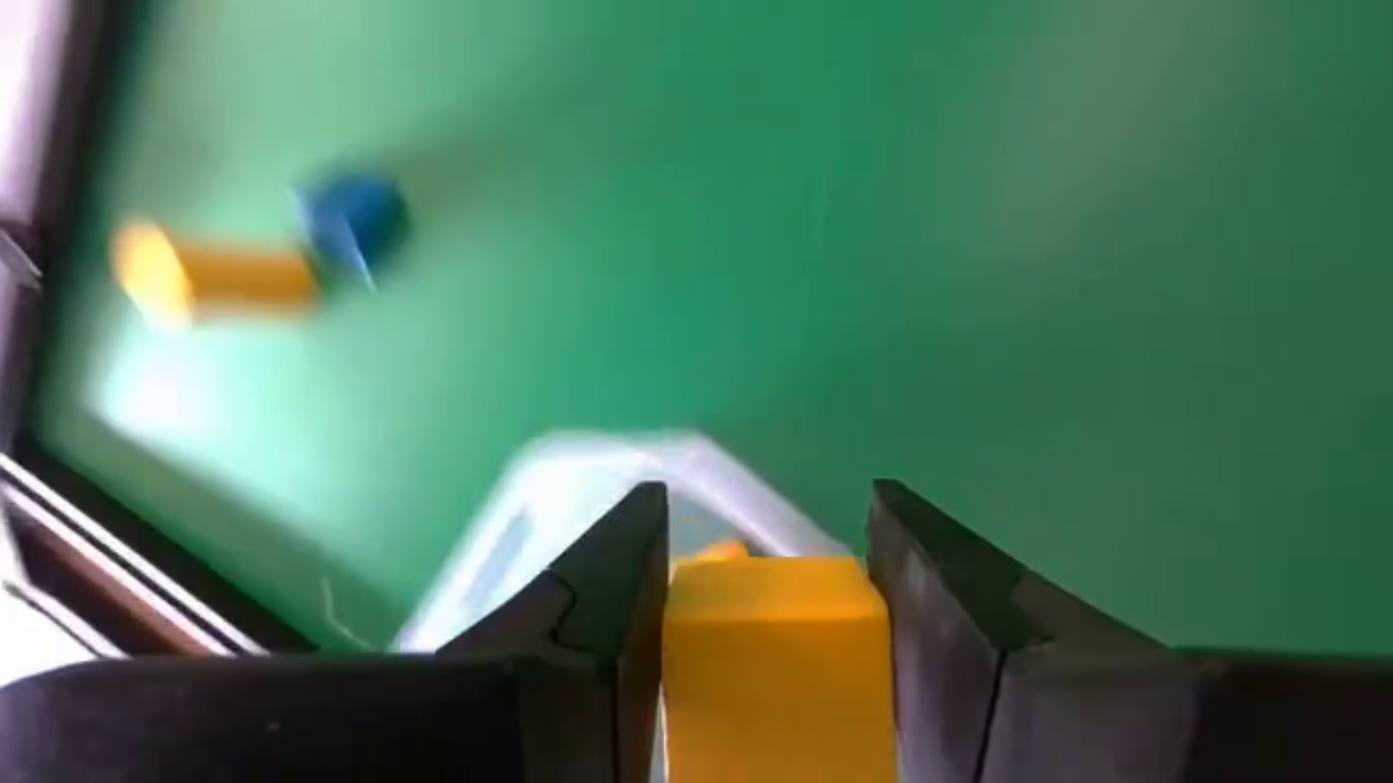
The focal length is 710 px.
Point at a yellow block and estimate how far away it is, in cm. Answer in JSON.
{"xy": [775, 644], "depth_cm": 8.6}
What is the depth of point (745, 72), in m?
0.244
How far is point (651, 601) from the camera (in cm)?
8.2
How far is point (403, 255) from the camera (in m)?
0.291
